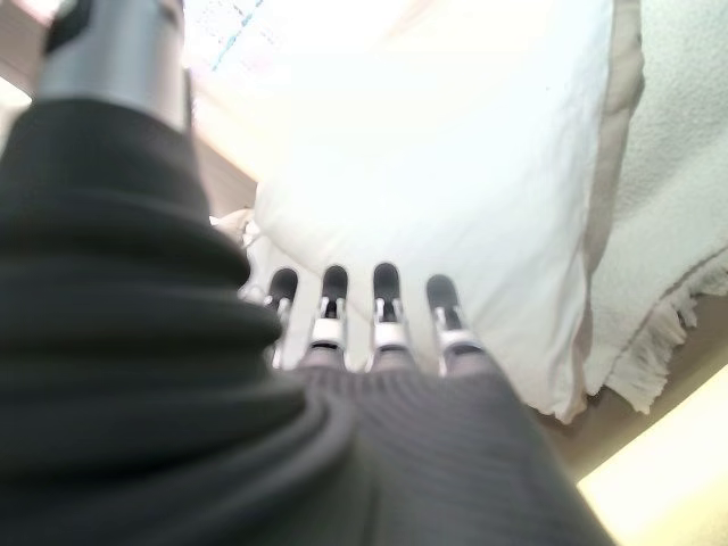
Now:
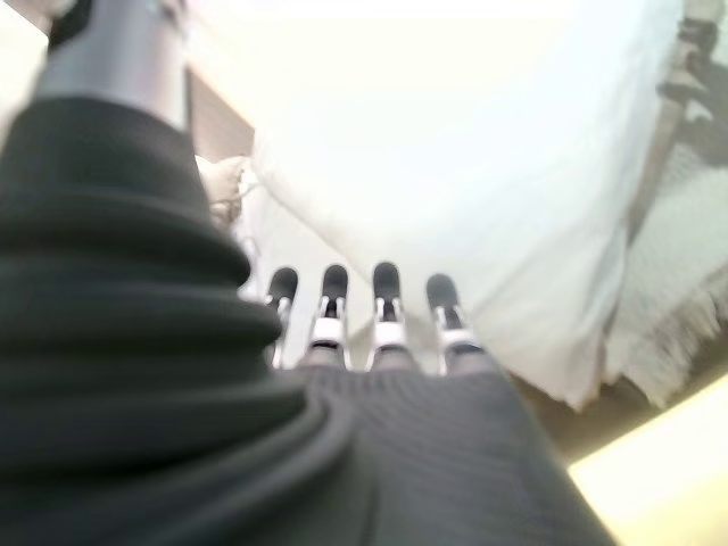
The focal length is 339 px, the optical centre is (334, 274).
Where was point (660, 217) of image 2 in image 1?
[617, 240]
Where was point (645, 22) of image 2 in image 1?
[582, 73]
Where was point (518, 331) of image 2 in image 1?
[500, 352]
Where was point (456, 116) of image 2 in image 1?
[430, 163]
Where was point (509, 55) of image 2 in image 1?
[470, 108]
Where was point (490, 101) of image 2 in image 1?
[457, 150]
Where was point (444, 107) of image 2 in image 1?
[419, 156]
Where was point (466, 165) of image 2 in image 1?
[442, 207]
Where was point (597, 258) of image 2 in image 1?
[562, 282]
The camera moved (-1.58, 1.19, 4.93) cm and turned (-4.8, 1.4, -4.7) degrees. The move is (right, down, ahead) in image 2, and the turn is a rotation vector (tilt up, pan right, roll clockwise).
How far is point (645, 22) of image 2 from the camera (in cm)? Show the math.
Same point in image 1: (582, 73)
Lens distortion: too large to triangulate
Depth by eye: about 33.9 cm
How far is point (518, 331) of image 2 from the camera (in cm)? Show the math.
Same point in image 1: (500, 352)
Lens distortion: small
With the camera's turn undone = (500, 352) rotated by (4.8, -1.4, 4.7) degrees = (482, 334)
Parallax in x = 482 - 518 = -36 px
Pixels from centre = 482 - 334 = 148 px
Depth = (focal length * move right - pixels from centre * move ahead) / parallax = (339 * (-1.58) - 148 * 4.93) / (-36) = (-535.62 - 729.64) / (-36) = -1265.26 / (-36) = 35.1 cm
